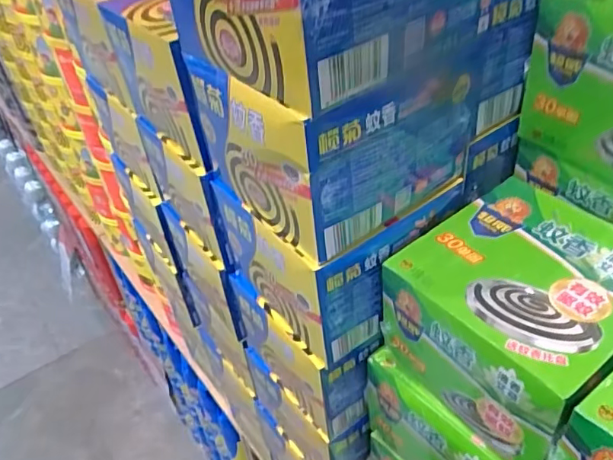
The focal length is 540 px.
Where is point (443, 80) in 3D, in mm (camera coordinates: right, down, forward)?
(80, -87, 312)

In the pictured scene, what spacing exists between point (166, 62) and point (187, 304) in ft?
1.226

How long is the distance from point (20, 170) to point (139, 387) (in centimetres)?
90.8

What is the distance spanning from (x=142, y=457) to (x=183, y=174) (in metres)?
1.434

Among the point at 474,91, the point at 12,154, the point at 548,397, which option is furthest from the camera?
the point at 12,154

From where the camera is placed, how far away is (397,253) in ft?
1.178

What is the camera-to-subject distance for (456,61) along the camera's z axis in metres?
0.315

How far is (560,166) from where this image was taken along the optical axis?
391 mm

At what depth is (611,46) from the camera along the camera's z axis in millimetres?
317

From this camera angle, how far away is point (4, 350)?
1944 millimetres

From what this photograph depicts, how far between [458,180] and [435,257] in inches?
2.69

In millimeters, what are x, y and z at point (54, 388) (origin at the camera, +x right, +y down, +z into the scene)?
(-849, 535, 1812)

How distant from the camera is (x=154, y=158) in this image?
1.677ft

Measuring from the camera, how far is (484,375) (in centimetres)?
31.6

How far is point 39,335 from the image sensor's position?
2006 mm

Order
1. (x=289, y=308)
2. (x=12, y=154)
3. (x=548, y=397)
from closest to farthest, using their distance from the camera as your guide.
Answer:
(x=548, y=397) < (x=289, y=308) < (x=12, y=154)

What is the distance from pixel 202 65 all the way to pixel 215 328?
0.340m

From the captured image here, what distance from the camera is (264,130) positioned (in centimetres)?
30.3

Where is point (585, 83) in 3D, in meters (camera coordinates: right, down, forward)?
(0.177, -0.093, 0.340)

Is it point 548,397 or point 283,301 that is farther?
point 283,301

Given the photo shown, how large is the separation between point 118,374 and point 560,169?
1.708m

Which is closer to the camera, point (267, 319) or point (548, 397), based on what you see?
point (548, 397)

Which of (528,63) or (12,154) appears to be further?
(12,154)
